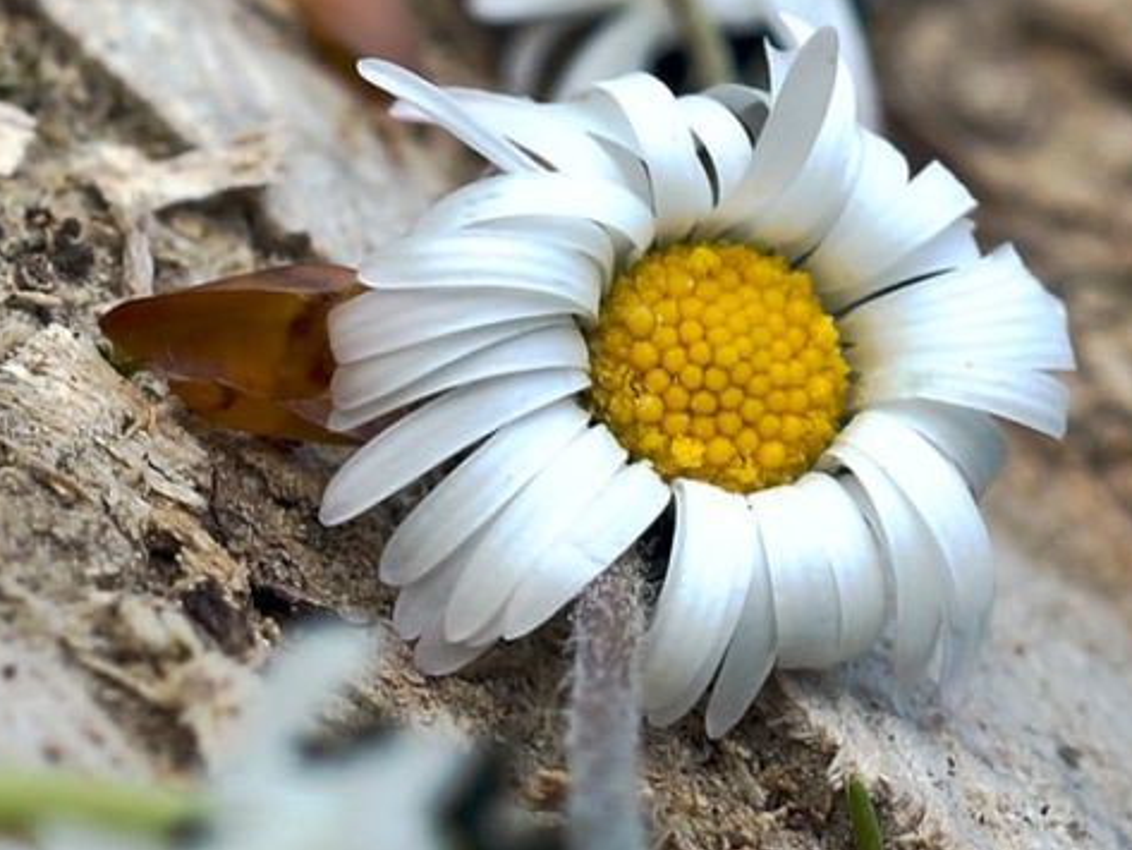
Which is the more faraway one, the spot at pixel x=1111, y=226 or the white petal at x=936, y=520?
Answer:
The spot at pixel x=1111, y=226
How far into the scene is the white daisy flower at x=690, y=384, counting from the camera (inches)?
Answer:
5.1 inches
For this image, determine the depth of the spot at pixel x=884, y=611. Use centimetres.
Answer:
13.0 centimetres
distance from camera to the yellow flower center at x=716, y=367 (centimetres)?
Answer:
13.0 centimetres
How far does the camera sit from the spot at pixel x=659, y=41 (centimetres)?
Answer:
15.3 centimetres
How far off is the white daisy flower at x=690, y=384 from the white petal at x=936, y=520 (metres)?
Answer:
0.009 metres
